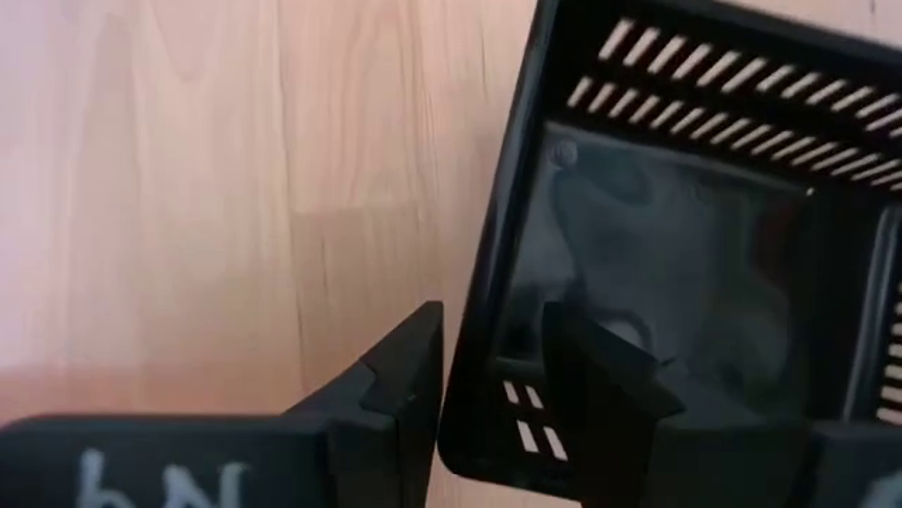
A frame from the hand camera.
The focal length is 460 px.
- How far is it, along the gripper's heading, from the fingertips to the black basket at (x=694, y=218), in centimeters?
- ~5.0cm
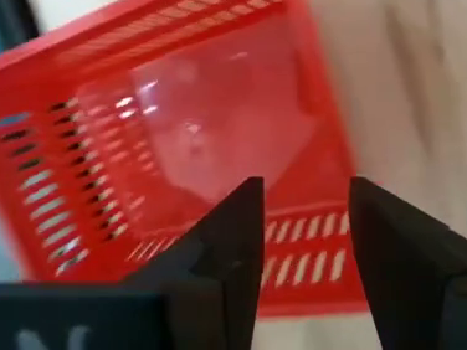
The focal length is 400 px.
- How far is it, along the gripper's heading, from the fingertips to the red basket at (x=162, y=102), in centimeters?
- ~8.8cm
